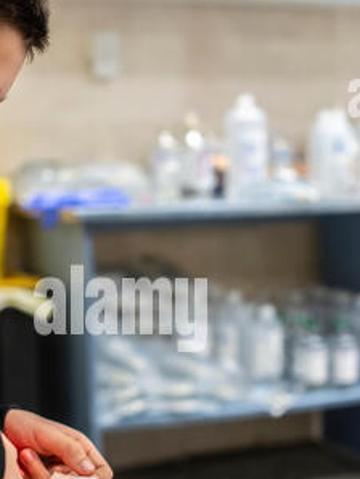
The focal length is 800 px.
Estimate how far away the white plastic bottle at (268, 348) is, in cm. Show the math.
Edges: (265, 304), (265, 382)
True span ≈ 21.1 cm
Apparent span = 382 - 304 = 78 px
Depth = focal length * true span / apparent span = 800 * 21.1 / 78 = 216.4 cm
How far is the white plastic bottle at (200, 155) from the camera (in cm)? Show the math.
Edges: (194, 113), (194, 198)
True span ≈ 22.9 cm
Apparent span = 198 - 113 = 85 px
Depth = focal length * true span / apparent span = 800 * 22.9 / 85 = 215.5 cm
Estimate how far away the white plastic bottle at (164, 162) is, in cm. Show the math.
Edges: (166, 131), (166, 202)
True span ≈ 19.7 cm
Apparent span = 202 - 131 = 71 px
Depth = focal length * true span / apparent span = 800 * 19.7 / 71 = 222.0 cm
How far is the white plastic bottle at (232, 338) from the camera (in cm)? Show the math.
Edges: (231, 290), (229, 373)
True span ≈ 22.6 cm
Apparent span = sqrt((231 - 229)^2 + (373 - 290)^2) = 83 px
Depth = focal length * true span / apparent span = 800 * 22.6 / 83 = 217.8 cm
